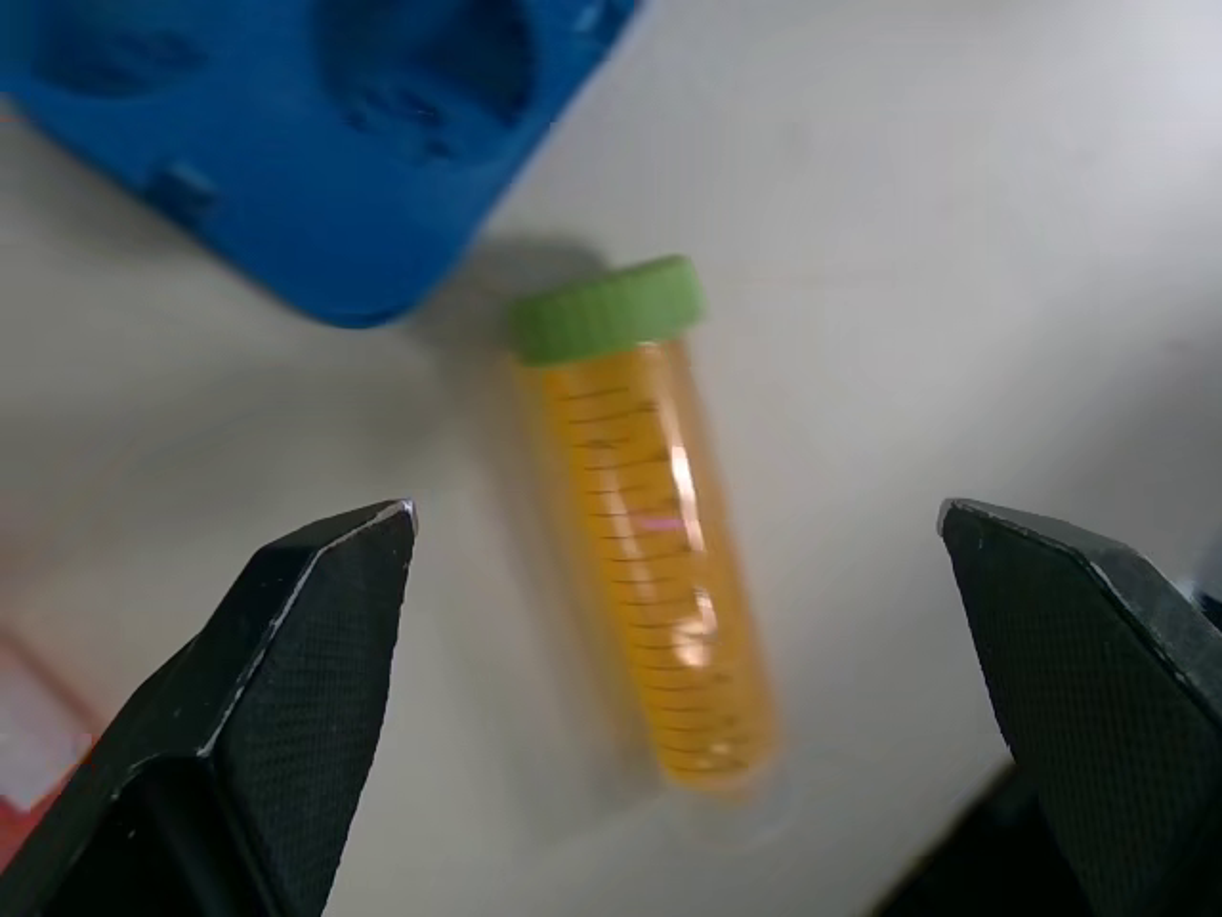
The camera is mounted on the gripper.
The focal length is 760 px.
The width across the loose yellow tube near (x=650, y=574) works out to 3.3 cm.
The loose yellow tube near (x=650, y=574) lies at roughly 14.9 cm from the camera.
